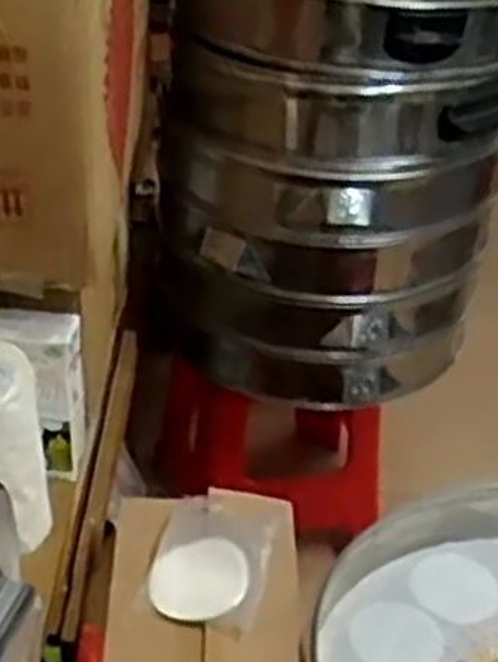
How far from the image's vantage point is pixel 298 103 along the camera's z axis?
1367 millimetres

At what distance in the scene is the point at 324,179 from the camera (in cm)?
134.5

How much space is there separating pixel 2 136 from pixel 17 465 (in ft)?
1.045

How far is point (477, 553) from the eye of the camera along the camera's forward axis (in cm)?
119.4

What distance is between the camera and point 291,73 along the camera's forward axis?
4.338 ft

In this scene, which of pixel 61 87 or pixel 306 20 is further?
pixel 306 20

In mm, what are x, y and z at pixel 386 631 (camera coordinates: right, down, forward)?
(151, 330, 1108)

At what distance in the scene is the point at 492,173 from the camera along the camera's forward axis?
148.3cm

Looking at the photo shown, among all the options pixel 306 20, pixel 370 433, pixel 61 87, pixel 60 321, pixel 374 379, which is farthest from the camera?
pixel 370 433

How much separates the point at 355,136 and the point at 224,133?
185mm

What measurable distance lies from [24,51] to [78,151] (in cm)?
10.9

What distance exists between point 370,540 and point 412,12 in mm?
657

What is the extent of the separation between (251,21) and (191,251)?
13.05 inches

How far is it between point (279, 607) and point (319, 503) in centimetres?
85.8

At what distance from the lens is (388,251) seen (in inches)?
54.93

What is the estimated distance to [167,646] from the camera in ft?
3.188

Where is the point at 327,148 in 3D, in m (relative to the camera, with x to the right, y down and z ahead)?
(0.109, -0.256, 1.450)

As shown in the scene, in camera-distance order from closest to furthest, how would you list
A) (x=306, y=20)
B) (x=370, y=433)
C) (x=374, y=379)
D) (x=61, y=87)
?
(x=61, y=87), (x=306, y=20), (x=374, y=379), (x=370, y=433)

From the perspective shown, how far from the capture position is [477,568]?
1164 millimetres

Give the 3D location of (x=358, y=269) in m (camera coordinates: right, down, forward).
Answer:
(0.149, -0.084, 1.407)

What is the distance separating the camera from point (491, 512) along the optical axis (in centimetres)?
121.7

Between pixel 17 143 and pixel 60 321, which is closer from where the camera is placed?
pixel 17 143

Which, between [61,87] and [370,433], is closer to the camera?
[61,87]
